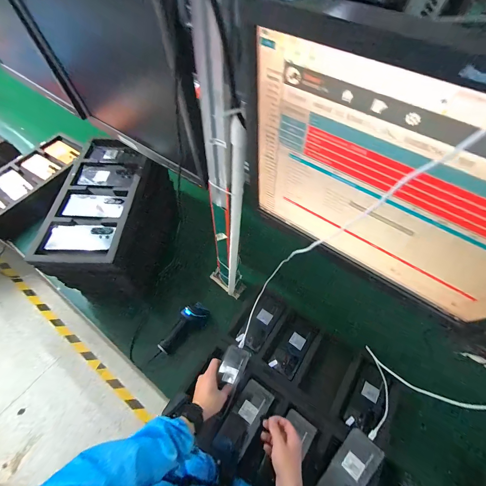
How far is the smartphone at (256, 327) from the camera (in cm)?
76.6
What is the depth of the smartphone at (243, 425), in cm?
61.7
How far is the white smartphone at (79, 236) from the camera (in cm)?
66.0
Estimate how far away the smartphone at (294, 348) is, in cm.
73.9
